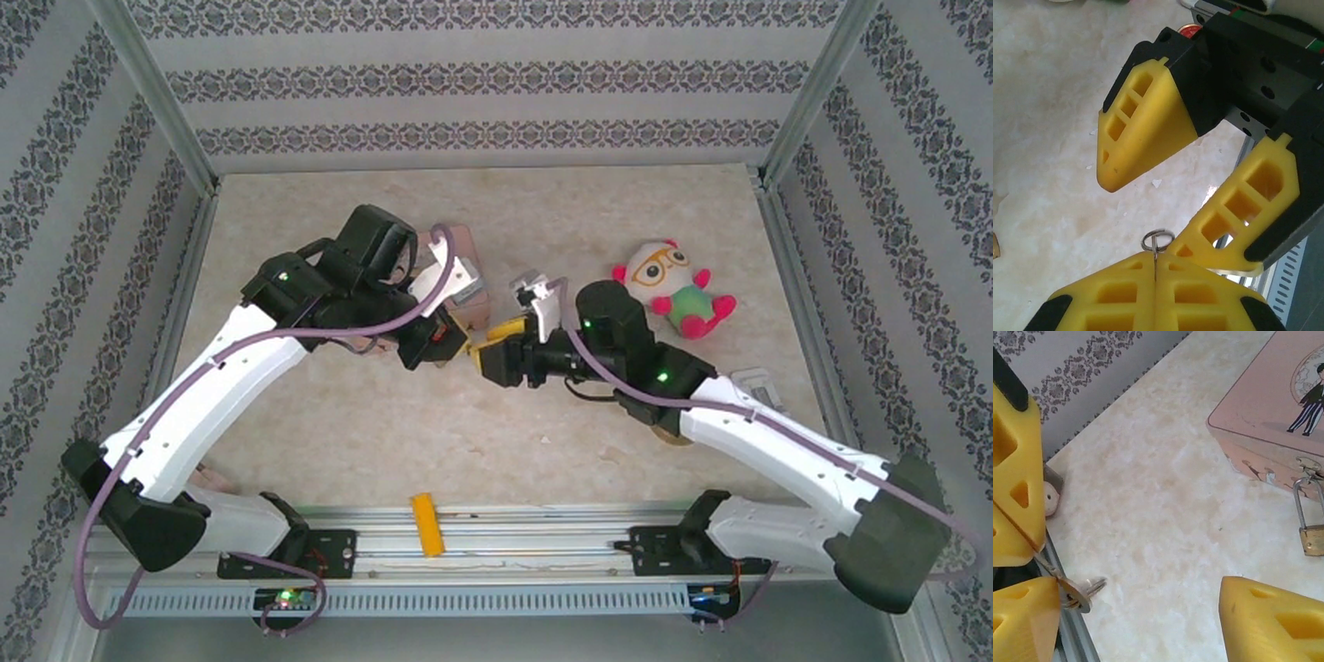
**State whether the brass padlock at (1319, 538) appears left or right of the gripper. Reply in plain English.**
Right, judging by the image.

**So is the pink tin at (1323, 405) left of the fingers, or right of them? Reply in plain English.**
Right, that's it.

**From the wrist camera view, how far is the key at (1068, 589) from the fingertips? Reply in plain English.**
I estimate 2.1 cm.

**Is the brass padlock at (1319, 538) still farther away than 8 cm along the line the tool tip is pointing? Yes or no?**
yes

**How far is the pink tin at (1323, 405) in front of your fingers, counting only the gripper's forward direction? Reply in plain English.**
It's 22.6 cm.

